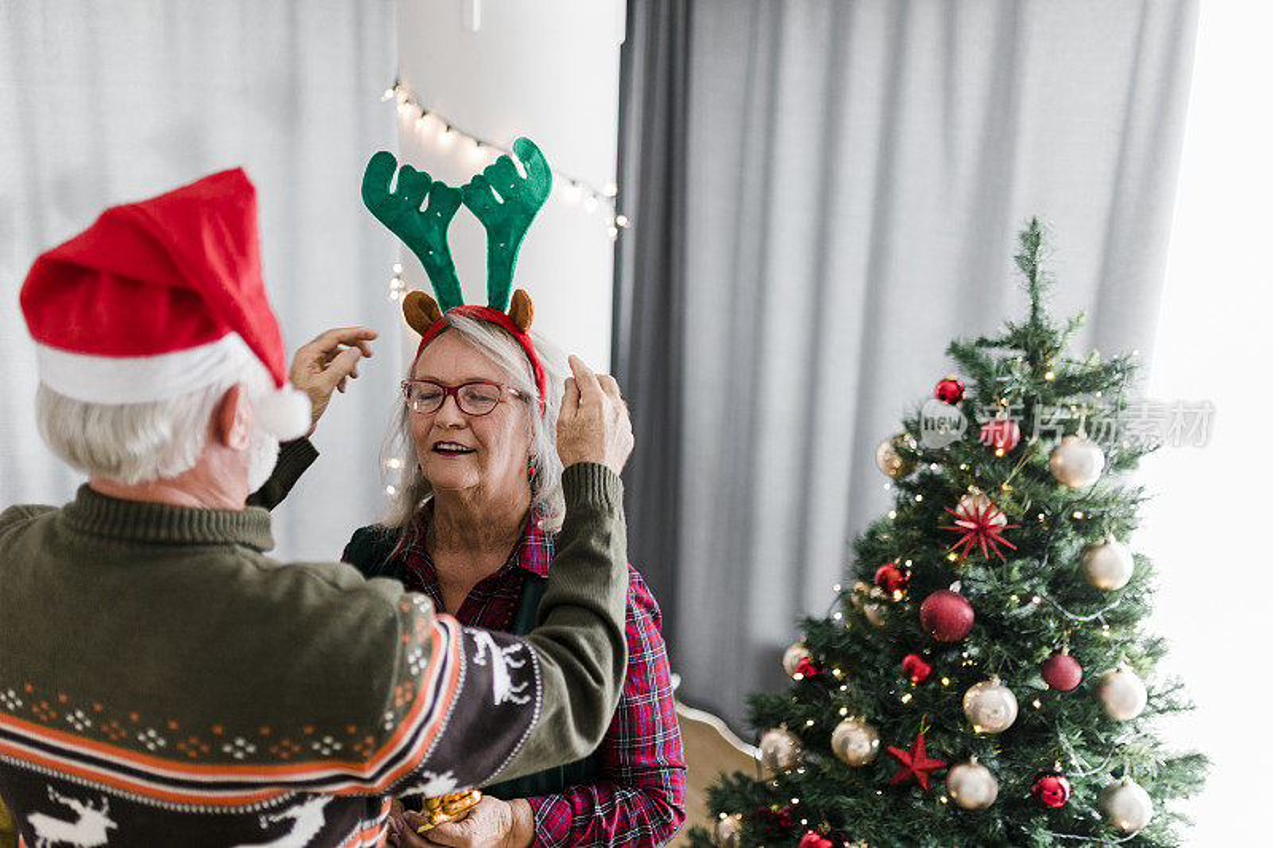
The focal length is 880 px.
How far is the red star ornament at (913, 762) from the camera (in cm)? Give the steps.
Opposite edges: (922, 732), (922, 788)
Actual span ≈ 10.1 cm
Span in pixels = 788 - 732 = 56 px
Distance = focal length * actual span / span in pixels = 880 * 10.1 / 56 = 158.7 cm
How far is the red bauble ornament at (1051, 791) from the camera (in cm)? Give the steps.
Opposite edges: (1031, 790), (1071, 790)
Actual span ≈ 6.7 cm
Span in pixels = 1071 - 1031 = 40 px
Distance = focal length * actual span / span in pixels = 880 * 6.7 / 40 = 147.4 cm
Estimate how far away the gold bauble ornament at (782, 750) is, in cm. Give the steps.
Opposite edges: (779, 727), (779, 773)
Actual span ≈ 9.2 cm
Span in pixels = 773 - 727 = 46 px
Distance = focal length * actual span / span in pixels = 880 * 9.2 / 46 = 176.0 cm
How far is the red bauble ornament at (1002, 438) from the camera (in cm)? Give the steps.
Opposite edges: (980, 436), (1020, 436)
Actual span ≈ 6.9 cm
Span in pixels = 1020 - 980 = 40 px
Distance = focal length * actual span / span in pixels = 880 * 6.9 / 40 = 151.8 cm
